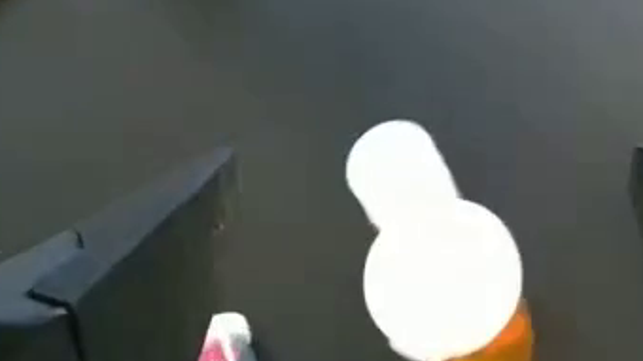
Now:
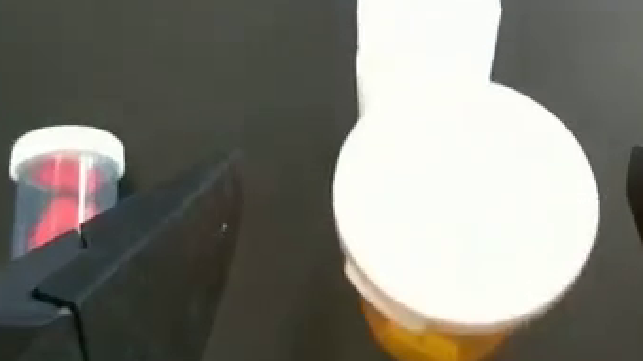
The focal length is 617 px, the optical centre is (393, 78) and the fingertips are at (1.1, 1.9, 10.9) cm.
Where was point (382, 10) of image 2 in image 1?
[366, 173]
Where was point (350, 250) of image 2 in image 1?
[387, 334]
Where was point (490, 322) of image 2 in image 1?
[484, 345]
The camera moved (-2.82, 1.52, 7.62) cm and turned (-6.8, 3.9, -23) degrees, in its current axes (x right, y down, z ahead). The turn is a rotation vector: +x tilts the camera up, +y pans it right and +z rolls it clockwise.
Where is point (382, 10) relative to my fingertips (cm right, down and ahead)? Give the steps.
Same point in image 1: (366, 173)
Lens distortion: small
Corrected for the turn = (366, 173) rotated by (6.8, -3.9, 23) degrees = (305, 75)
Shift in x = 305 - 382 = -77 px
Pixels from centre = 305 - 393 = -88 px
Depth = (focal length × move right - pixels from centre × move ahead) / shift = (617 × (-2.82) - (-88) × 7.62) / (-77) = (-1739.94 - (-670.56)) / (-77) = -1069.38 / (-77) = 13.9 cm
Right of the camera = (x - centre x) × depth / focal length = (382 - 393) × 13.9 / 617 = -0.2 cm
Down from the camera = (y - centre y) × depth / focal length = (10 - 78) × 13.9 / 617 = -1.5 cm
Offset = (right, down, depth) - fingertips = (-0.2, -1.5, 13.9) - (1.1, 1.9, 10.9) = (-1.3, -3.4, 3.0) cm
Between the fingers? no
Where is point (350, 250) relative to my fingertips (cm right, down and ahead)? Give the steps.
Same point in image 1: (387, 334)
Lens distortion: small
Corrected for the turn = (387, 334) rotated by (6.8, -3.9, 23) degrees = (265, 226)
Shift in x = 265 - 350 = -85 px
Pixels from centre = 265 - 393 = -128 px
Depth = (focal length × move right - pixels from centre × move ahead) / shift = (617 × (-2.82) - (-128) × 7.62) / (-85) = (-1739.94 - (-975.36)) / (-85) = -764.58 / (-85) = 9.0 cm
Right of the camera = (x - centre x) × depth / focal length = (350 - 393) × 9.0 / 617 = -0.6 cm
Down from the camera = (y - centre y) × depth / focal length = (250 - 78) × 9.0 / 617 = 2.5 cm
Offset = (right, down, depth) - fingertips = (-0.6, 2.5, 9.0) - (1.1, 1.9, 10.9) = (-1.7, 0.6, -1.9) cm
Between the fingers? yes
